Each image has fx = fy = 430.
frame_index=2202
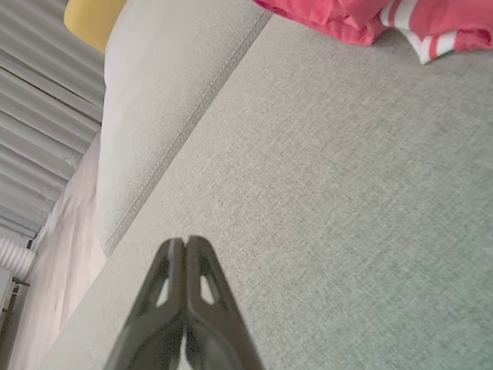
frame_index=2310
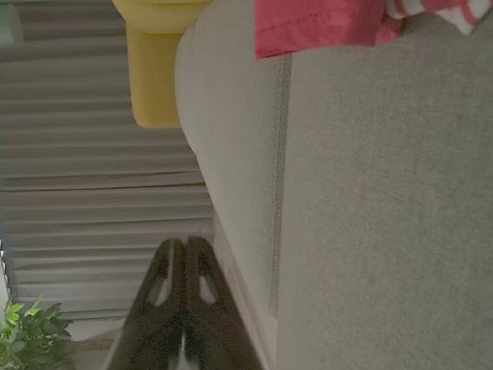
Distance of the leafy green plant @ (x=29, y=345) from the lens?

3059 millimetres.

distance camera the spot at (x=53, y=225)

3735 millimetres.

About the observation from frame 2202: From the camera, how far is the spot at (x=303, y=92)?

265 millimetres.

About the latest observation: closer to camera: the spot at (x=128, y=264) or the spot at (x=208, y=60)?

The spot at (x=208, y=60).

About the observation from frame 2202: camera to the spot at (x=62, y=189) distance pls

3805 millimetres.

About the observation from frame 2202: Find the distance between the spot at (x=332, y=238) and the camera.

189 millimetres.

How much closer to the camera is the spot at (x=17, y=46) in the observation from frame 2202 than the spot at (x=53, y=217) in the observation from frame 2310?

486 millimetres.

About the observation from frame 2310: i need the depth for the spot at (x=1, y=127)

3407 millimetres.

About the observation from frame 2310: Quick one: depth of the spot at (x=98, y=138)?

3595 millimetres.

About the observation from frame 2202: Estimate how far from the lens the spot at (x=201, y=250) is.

96 millimetres.

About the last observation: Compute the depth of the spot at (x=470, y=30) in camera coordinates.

163 millimetres.

